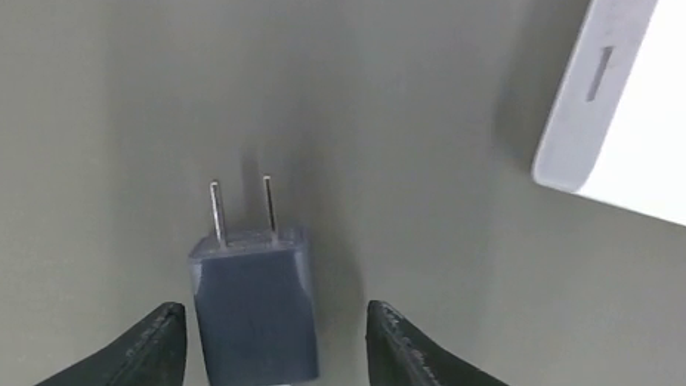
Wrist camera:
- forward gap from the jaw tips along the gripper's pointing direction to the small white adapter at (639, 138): 10 mm
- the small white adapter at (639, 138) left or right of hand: right
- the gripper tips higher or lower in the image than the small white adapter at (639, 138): lower
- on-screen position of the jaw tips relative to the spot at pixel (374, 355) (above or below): above
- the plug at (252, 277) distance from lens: 131 mm
